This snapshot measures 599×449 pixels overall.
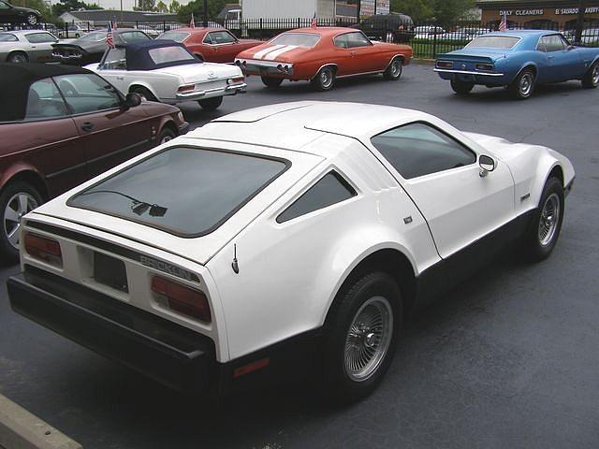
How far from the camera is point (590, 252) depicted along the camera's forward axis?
5586 mm

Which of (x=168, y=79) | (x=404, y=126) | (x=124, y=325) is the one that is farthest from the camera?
(x=168, y=79)

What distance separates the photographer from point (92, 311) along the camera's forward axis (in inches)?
121

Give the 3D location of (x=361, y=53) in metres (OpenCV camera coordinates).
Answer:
(1.59, -4.38, 16.38)

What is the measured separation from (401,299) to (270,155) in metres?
1.08

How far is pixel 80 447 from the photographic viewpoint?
2.83 metres

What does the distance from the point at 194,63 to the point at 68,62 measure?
31.7 feet

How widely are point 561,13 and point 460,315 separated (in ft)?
204

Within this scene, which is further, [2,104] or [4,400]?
[2,104]

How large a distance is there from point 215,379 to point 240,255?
54 cm

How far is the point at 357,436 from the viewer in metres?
3.14

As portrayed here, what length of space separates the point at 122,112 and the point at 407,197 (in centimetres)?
427

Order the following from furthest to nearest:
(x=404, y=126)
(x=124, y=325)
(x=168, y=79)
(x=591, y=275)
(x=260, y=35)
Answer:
(x=260, y=35) → (x=168, y=79) → (x=591, y=275) → (x=404, y=126) → (x=124, y=325)

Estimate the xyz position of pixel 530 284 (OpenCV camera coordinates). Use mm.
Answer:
(1776, 465, 4922)

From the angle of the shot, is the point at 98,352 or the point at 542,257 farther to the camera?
the point at 542,257

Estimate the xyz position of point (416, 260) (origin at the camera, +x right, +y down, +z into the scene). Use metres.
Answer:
(0.68, 0.21, 3.69)

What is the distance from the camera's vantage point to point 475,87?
16531mm

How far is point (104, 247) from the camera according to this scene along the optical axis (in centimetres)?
305

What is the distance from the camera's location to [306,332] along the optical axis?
9.71 ft

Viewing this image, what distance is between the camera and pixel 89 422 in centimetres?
327

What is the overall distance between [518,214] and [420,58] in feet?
63.4

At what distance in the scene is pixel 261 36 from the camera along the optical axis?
33938 millimetres
